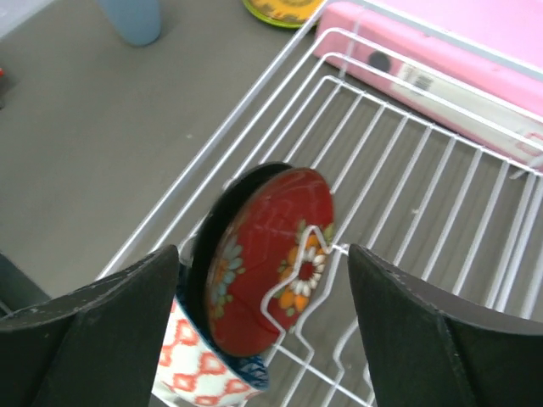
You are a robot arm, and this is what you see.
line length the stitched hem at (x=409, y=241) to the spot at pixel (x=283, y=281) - not in the image
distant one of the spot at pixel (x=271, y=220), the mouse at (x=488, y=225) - not in frame
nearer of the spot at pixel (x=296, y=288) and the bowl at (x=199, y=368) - the bowl at (x=199, y=368)
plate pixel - (x=267, y=271)
